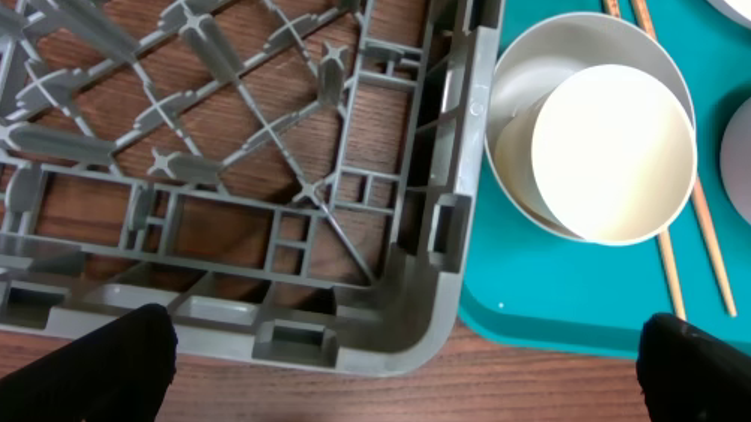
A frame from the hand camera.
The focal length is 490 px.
how much to nudge the hand left or right for the dish rack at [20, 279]
(in cm)
Answer: 14.1 centimeters to the left.
Moving forward 20 centimeters along where it's aimed, does the hand stay short of the dish rack? Return a boolean.
Answer: False
